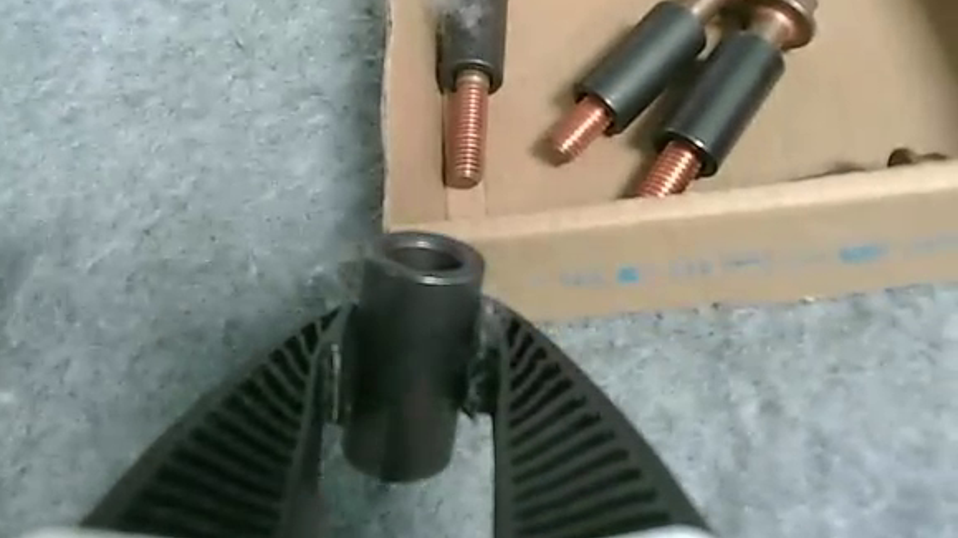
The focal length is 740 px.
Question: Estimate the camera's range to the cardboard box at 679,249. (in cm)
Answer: 14.1

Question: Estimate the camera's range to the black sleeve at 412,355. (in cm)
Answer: 11.4

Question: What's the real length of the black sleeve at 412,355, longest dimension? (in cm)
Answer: 4.0

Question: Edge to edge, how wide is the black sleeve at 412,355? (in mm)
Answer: 22

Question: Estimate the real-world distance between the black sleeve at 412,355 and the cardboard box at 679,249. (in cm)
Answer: 5.7

